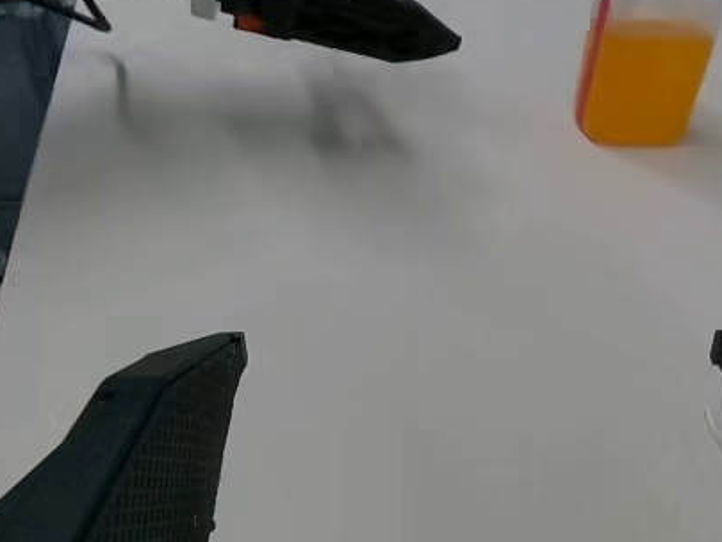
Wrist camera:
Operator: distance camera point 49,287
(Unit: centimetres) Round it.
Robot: In camera coordinates, point 49,287 has a depth of 28 cm.
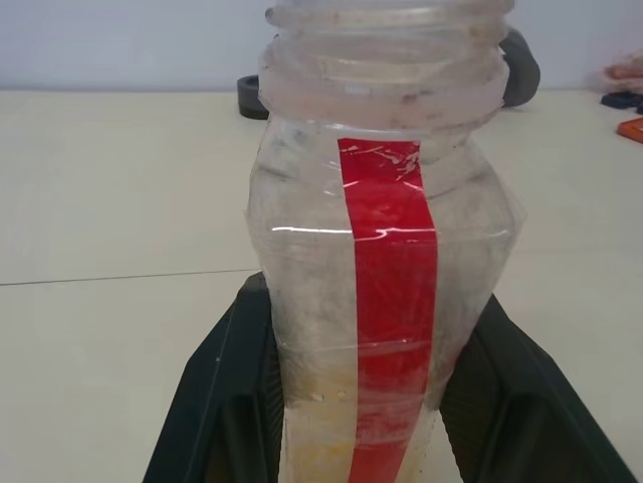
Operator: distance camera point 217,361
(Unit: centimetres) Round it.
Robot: In camera coordinates, point 217,361 has a depth of 6 cm.
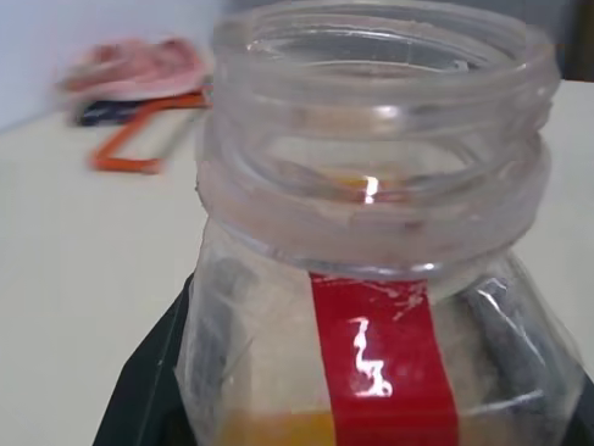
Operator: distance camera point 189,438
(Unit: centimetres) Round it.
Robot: In camera coordinates, point 189,438 has a depth of 6 cm.
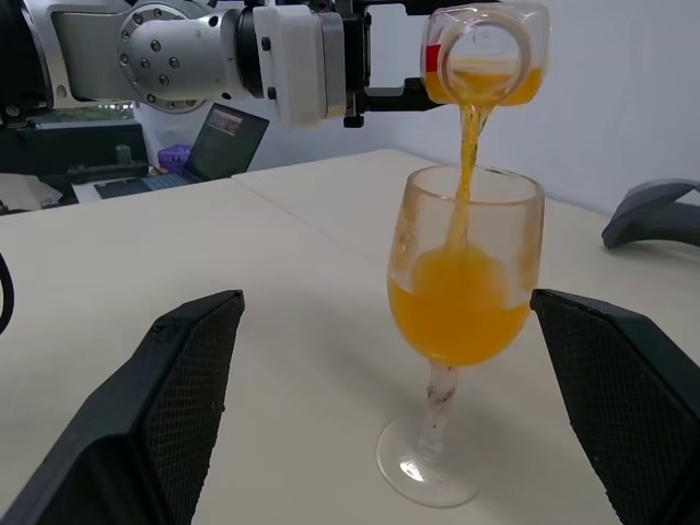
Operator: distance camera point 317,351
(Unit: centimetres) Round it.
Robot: In camera coordinates, point 317,351 has a depth of 35 cm.
